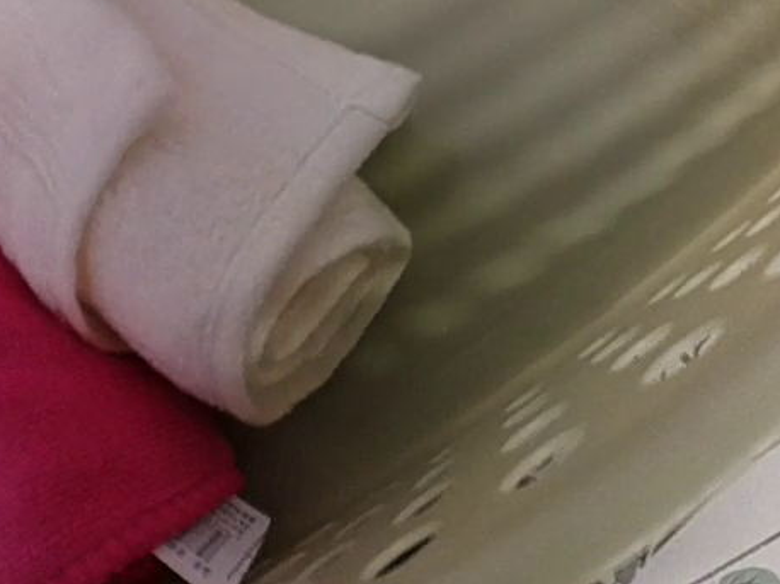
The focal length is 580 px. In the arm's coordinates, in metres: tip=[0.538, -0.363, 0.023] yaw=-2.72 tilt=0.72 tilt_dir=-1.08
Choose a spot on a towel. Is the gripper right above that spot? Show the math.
Towel: pixel (159, 145)
Going straight down, the gripper lands at: (483, 488)
Error right in the picture: about -0.043 m
Error up in the picture: about 0.053 m
Picture right, in the arm's axes = (cos(yaw), sin(yaw)) = (cos(-2.72), sin(-2.72)) = (-0.912, -0.409)
Picture up, in the arm's axes = (-sin(yaw), cos(yaw)) = (0.409, -0.912)
Move = error right * picture right + error up * picture up = -0.043 * (-0.912, -0.409) + 0.053 * (0.409, -0.912) = (0.061, -0.031) m
Goal = tip + move = (0.538, -0.363) + (0.061, -0.031) = (0.599, -0.394) m
Distance to move = sqrt(0.061^2 + (-0.031)^2) = 0.068 m
Lined up (within 0.02 m)? 0.068 >= 0.02, so no
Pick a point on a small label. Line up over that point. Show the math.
Small label: pixel (212, 557)
Going straight down, the gripper lands at: (483, 488)
Error right in the picture: about -0.040 m
Error up in the picture: about -0.008 m
Picture right, in the arm's axes = (cos(yaw), sin(yaw)) = (cos(-2.72), sin(-2.72)) = (-0.912, -0.409)
Picture up, in the arm's axes = (-sin(yaw), cos(yaw)) = (0.409, -0.912)
Move = error right * picture right + error up * picture up = -0.040 * (-0.912, -0.409) + (-0.008) * (0.409, -0.912) = (0.033, 0.024) m
Goal = tip + move = (0.538, -0.363) + (0.033, 0.024) = (0.571, -0.339) m
Distance to move = sqrt(0.033^2 + 0.024^2) = 0.041 m
Lined up to begin with (within 0.02 m)? 0.041 >= 0.02, so no
